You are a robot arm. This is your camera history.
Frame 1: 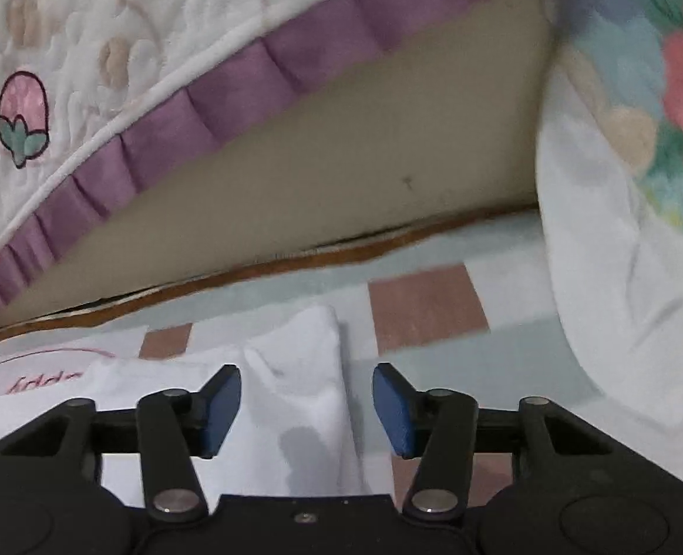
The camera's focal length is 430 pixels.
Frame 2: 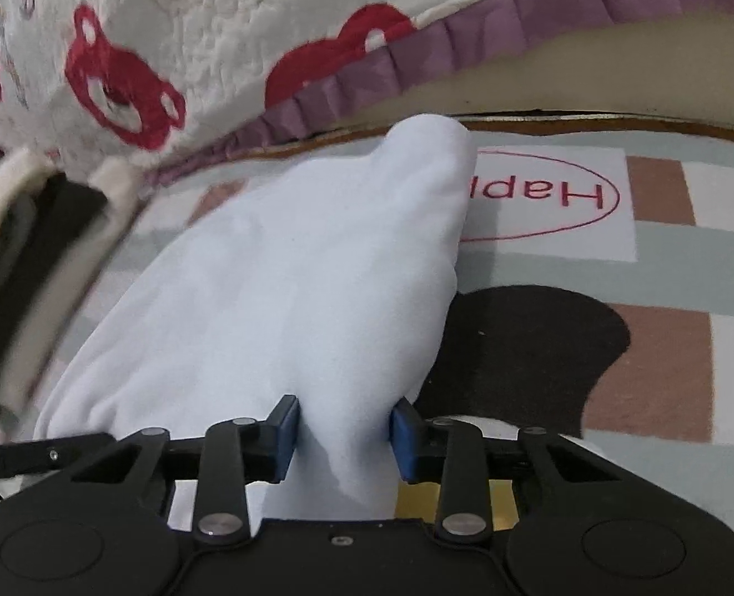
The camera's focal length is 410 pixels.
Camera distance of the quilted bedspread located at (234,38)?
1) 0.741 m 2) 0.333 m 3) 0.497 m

2) 0.333 m

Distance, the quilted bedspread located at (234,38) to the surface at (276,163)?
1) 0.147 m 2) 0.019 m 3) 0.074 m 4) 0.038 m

1) 0.147 m

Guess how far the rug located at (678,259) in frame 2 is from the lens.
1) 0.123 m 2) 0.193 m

2) 0.193 m

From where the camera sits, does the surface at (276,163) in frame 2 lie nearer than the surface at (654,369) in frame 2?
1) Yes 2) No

2) No

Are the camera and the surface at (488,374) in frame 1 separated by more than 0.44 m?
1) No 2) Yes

1) No

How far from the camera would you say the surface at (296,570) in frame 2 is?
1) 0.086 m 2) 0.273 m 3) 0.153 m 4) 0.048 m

4) 0.048 m

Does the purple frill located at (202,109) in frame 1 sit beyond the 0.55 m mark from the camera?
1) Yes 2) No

2) No

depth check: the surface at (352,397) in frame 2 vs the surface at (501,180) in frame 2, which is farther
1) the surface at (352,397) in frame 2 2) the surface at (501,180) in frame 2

2) the surface at (501,180) in frame 2

